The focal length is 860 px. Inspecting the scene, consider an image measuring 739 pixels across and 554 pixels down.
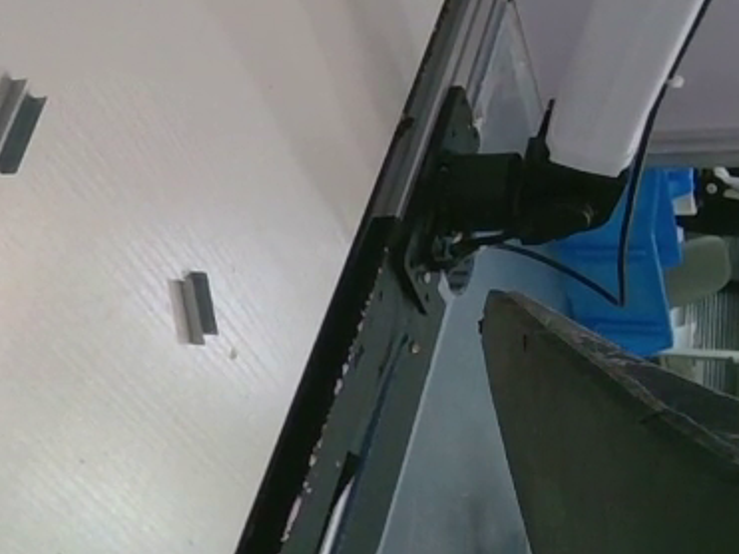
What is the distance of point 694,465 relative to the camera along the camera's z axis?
8.7cm

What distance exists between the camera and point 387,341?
62.9cm

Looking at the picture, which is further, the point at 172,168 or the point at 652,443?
the point at 172,168

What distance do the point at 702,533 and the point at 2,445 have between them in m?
0.29

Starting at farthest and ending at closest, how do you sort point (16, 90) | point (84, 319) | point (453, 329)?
point (453, 329)
point (84, 319)
point (16, 90)

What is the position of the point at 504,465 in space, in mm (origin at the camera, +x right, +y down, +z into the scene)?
(127, 182, 887)

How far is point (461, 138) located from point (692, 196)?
97.4cm

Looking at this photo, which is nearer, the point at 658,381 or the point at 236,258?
the point at 658,381

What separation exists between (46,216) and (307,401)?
0.806 feet

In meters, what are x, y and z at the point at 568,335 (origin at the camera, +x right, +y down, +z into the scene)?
(0.026, 0.008, 0.123)

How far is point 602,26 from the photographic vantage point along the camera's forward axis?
51.3 centimetres

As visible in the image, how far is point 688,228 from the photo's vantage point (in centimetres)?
172.3

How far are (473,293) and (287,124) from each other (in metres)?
0.34

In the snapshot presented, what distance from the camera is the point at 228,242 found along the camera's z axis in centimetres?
45.0

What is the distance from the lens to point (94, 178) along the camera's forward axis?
355mm

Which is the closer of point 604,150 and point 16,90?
point 16,90

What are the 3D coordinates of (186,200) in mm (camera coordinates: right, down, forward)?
(-91, -38, 415)

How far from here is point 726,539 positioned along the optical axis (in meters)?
0.08

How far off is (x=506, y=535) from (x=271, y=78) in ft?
1.90

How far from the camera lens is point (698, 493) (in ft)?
0.28

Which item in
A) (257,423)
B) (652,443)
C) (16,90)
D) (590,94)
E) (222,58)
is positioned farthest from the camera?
(590,94)

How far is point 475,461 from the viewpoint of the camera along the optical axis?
31.61 inches
